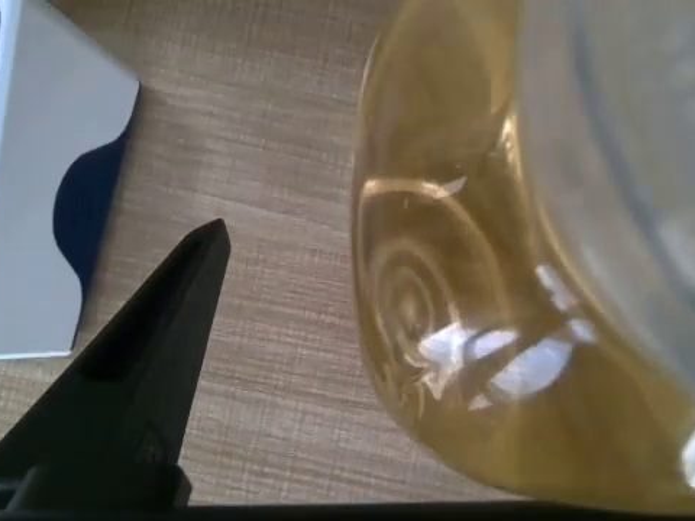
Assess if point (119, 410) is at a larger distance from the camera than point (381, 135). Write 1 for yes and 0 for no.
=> 0
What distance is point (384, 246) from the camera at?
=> 7.0 in
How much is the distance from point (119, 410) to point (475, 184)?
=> 5.4 in
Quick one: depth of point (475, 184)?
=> 6.8 in
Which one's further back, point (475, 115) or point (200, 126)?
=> point (200, 126)
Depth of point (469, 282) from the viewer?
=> 6.9 in
